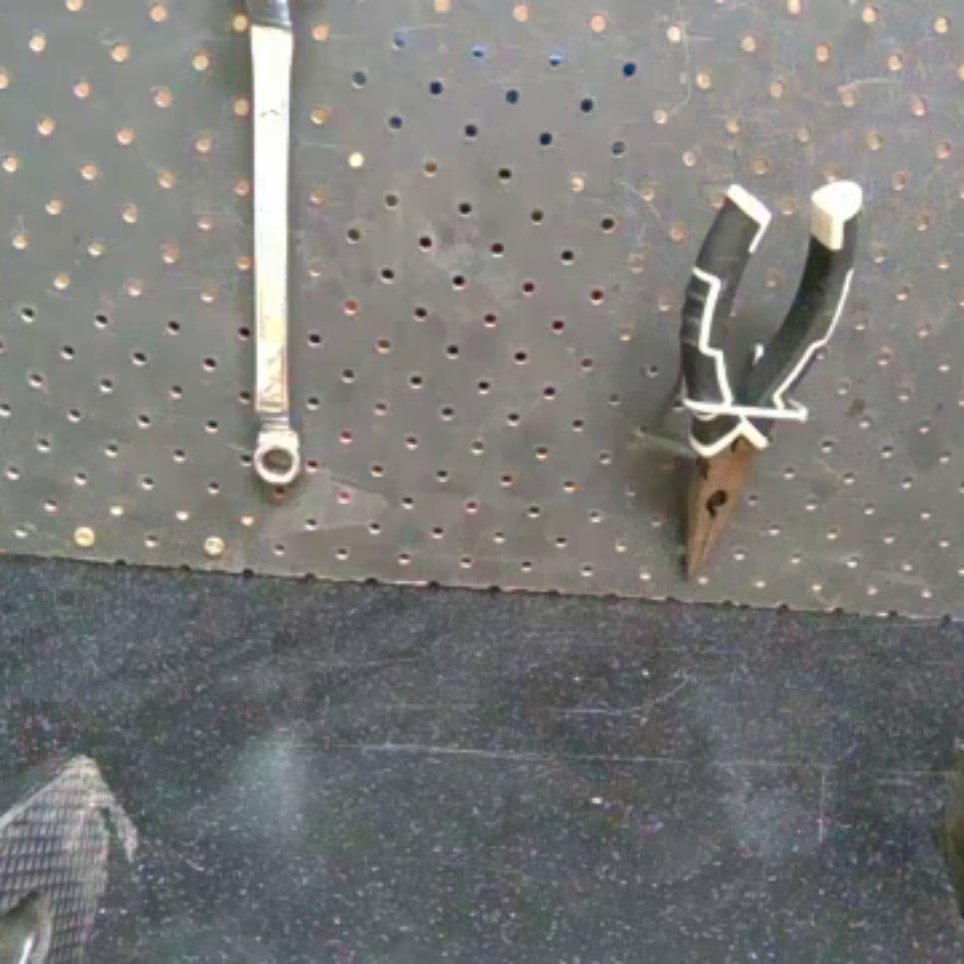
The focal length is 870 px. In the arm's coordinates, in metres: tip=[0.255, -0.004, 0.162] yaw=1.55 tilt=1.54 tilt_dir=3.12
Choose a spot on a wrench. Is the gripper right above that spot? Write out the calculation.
Wrench: at (274, 242)
Going straight down, the gripper lands: below the picture
Offset right in the picture ≈ -0.097 m
Offset up in the picture ≈ 0.235 m
Picture right, in the arm's axes = (cos(yaw), sin(yaw)) = (cos(1.55), sin(1.55)) = (0.021, 1.000)
Picture up, in the arm's axes = (-sin(yaw), cos(yaw)) = (-1.000, 0.021)
Move = offset right * picture right + offset up * picture up = -0.097 * (0.021, 1.000) + 0.235 * (-1.000, 0.021) = (-0.237, -0.092) m
Goal = tip + move = (0.255, -0.004) + (-0.237, -0.092) = (0.018, -0.096) m
Length of the move = sqrt((-0.237)^2 + (-0.092)^2) = 0.254 m
Lined up (within 0.02 m)? 0.254 >= 0.02, so no
